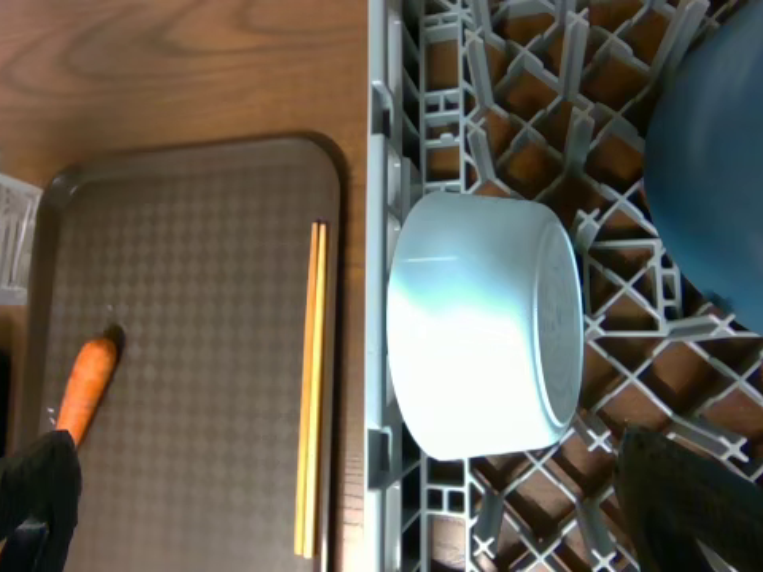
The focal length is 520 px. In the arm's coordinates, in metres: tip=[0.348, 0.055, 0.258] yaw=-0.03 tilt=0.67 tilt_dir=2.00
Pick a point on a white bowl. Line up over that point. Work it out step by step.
White bowl: at (482, 294)
Going straight down, the gripper lands at: (443, 420)
Offset right in the image: about 0.017 m
Offset up in the image: about 0.045 m
Image right, in the arm's axes = (cos(yaw), sin(yaw)) = (cos(-0.03), sin(-0.03)) = (1.000, -0.030)
Image up, in the arm's axes = (-sin(yaw), cos(yaw)) = (0.030, 1.000)
Move = offset right * image right + offset up * image up = 0.017 * (1.000, -0.030) + 0.045 * (0.030, 1.000) = (0.018, 0.044) m
Target = tip + move = (0.348, 0.055) + (0.018, 0.044) = (0.366, 0.099) m
Length of the move = sqrt(0.018^2 + 0.044^2) = 0.048 m
Lined up to begin with (within 0.02 m)? 0.048 >= 0.02, so no
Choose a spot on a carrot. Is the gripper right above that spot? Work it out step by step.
Carrot: at (97, 355)
Going straight down, the gripper lands at: (443, 420)
Offset right in the image: about -0.308 m
Offset up in the image: about 0.028 m
Image right, in the arm's axes = (cos(yaw), sin(yaw)) = (cos(-0.03), sin(-0.03)) = (1.000, -0.030)
Image up, in the arm's axes = (-sin(yaw), cos(yaw)) = (0.030, 1.000)
Move = offset right * image right + offset up * image up = -0.308 * (1.000, -0.030) + 0.028 * (0.030, 1.000) = (-0.307, 0.037) m
Target = tip + move = (0.348, 0.055) + (-0.307, 0.037) = (0.041, 0.092) m
Length of the move = sqrt((-0.307)^2 + 0.037^2) = 0.309 m
Lined up (within 0.02 m)? 0.309 >= 0.02, so no
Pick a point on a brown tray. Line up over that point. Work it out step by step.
Brown tray: at (175, 228)
Going straight down, the gripper lands at: (443, 420)
Offset right in the image: about -0.249 m
Offset up in the image: about 0.135 m
Image right, in the arm's axes = (cos(yaw), sin(yaw)) = (cos(-0.03), sin(-0.03)) = (1.000, -0.030)
Image up, in the arm's axes = (-sin(yaw), cos(yaw)) = (0.030, 1.000)
Move = offset right * image right + offset up * image up = -0.249 * (1.000, -0.030) + 0.135 * (0.030, 1.000) = (-0.245, 0.142) m
Target = tip + move = (0.348, 0.055) + (-0.245, 0.142) = (0.103, 0.197) m
Length of the move = sqrt((-0.245)^2 + 0.142^2) = 0.283 m
Lined up to begin with (within 0.02 m)? 0.283 >= 0.02, so no
